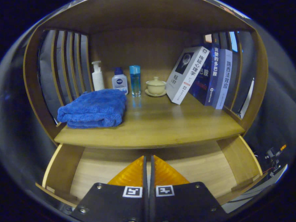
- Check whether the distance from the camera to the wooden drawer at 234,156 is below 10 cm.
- Nope.
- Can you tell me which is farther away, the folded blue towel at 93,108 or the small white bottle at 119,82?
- The small white bottle.
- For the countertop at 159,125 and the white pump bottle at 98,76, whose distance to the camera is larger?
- The white pump bottle.
